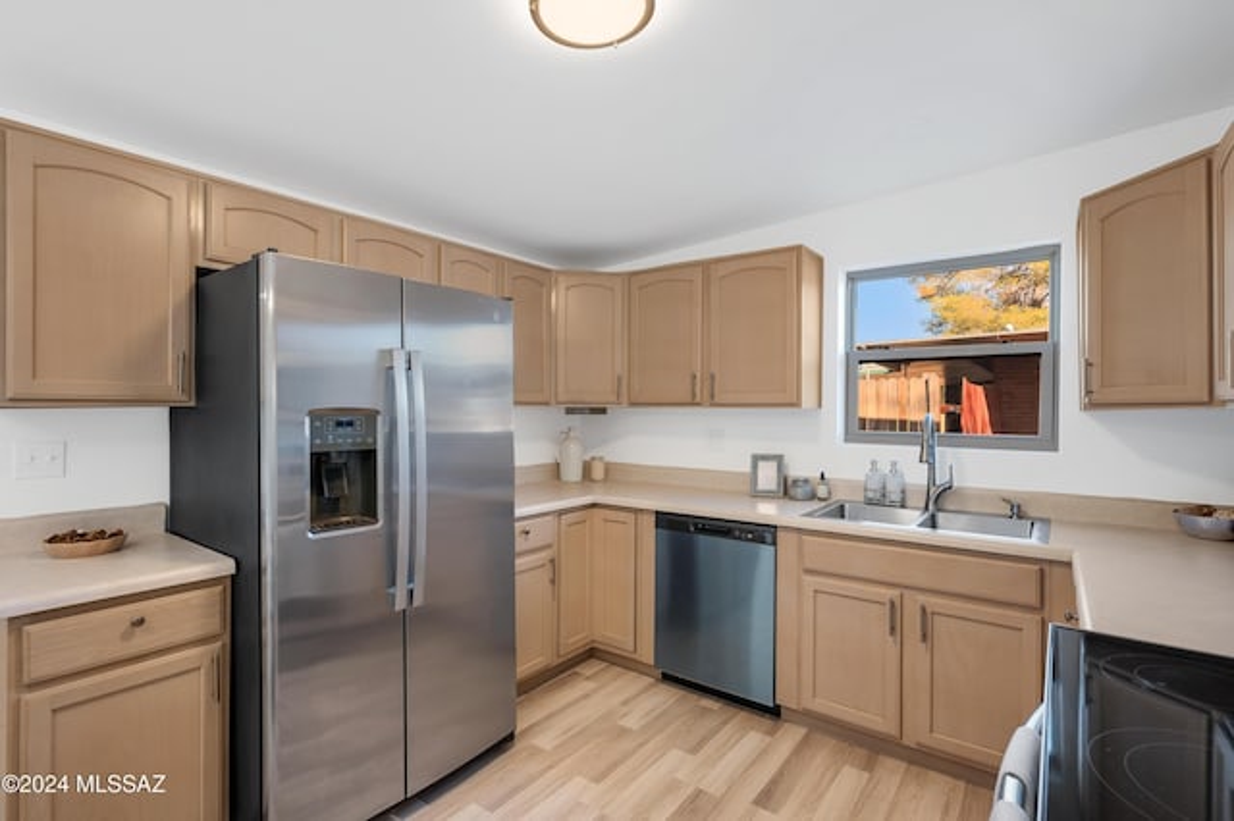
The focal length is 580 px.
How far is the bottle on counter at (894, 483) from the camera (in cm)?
262.7
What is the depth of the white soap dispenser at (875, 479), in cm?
268.3
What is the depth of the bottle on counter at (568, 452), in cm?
360.0
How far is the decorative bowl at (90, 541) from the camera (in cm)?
178.6
